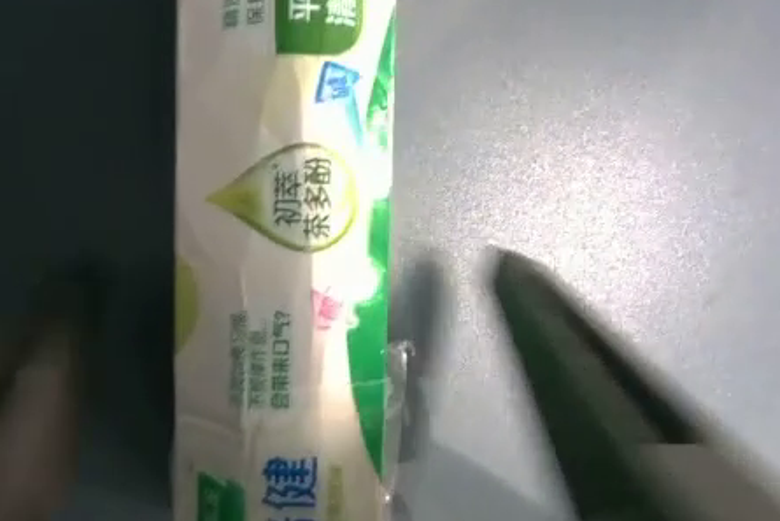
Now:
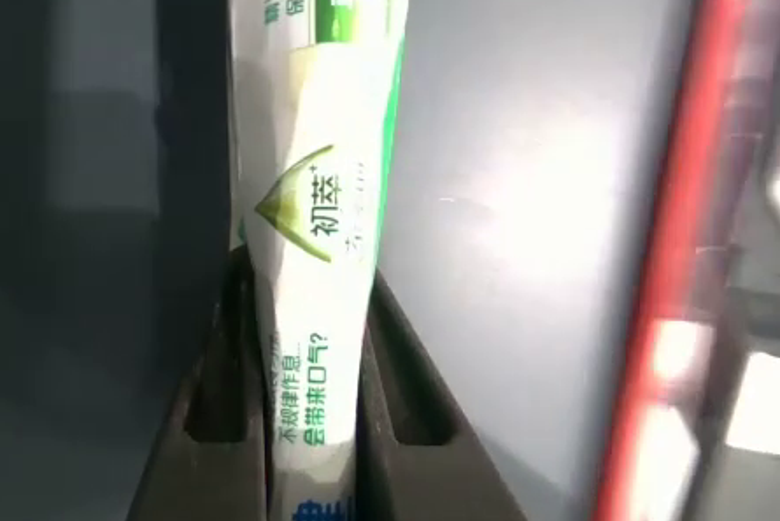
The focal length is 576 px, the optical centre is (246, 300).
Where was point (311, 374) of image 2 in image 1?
moved
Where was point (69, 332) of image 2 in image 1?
hidden
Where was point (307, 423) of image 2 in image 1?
moved
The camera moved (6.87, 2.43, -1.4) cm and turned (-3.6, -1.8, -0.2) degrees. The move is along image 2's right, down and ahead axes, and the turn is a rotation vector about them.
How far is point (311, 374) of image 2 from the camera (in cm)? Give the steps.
In image 1: it moved, so can't triangulate
Depth by eye ≈ 8.0 cm
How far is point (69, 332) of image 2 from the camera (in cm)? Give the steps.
In image 1: hidden, so can't triangulate
Depth by eye ≈ 15.5 cm
